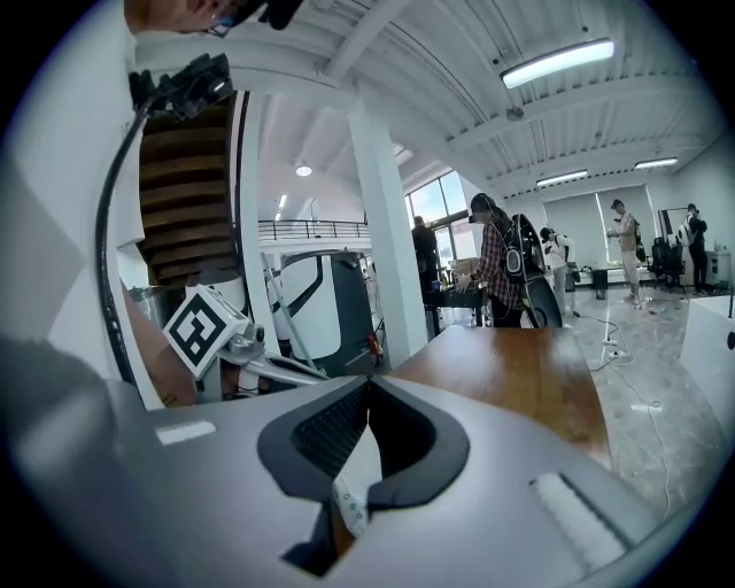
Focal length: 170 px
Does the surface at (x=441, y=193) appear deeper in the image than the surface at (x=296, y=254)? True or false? True
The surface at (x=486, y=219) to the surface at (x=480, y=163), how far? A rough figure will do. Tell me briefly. Somewhere around 274 centimeters.
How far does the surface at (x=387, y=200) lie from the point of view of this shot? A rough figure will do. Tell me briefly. About 108 centimeters.
